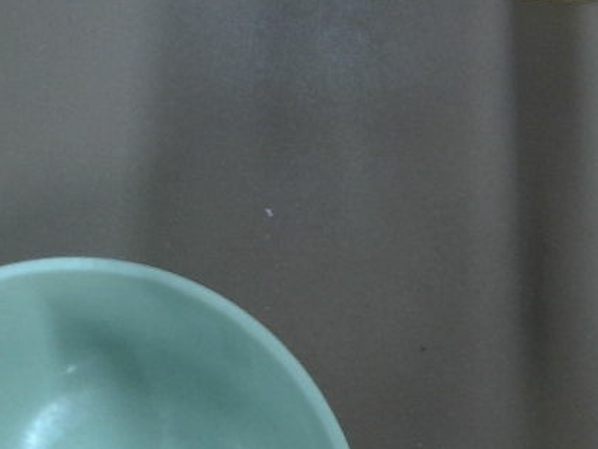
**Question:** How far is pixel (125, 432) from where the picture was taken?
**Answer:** Approx. 19.7 cm

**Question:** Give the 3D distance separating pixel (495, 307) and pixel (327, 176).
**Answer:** Approx. 6.8 cm

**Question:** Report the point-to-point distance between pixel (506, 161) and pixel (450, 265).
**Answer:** Approx. 4.0 cm

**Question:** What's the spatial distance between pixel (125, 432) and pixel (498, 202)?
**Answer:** Approx. 13.7 cm

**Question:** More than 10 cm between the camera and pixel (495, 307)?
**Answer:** Yes

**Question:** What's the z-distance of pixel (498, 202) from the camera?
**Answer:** Approx. 21.8 cm

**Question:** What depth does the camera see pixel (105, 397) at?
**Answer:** Approx. 19.7 cm

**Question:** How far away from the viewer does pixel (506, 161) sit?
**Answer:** Approx. 22.0 cm

